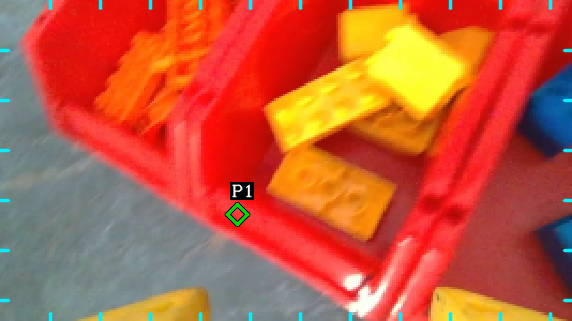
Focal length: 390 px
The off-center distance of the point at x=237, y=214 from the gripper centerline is 4.3 cm left.
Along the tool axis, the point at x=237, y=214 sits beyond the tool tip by 10.0 cm.
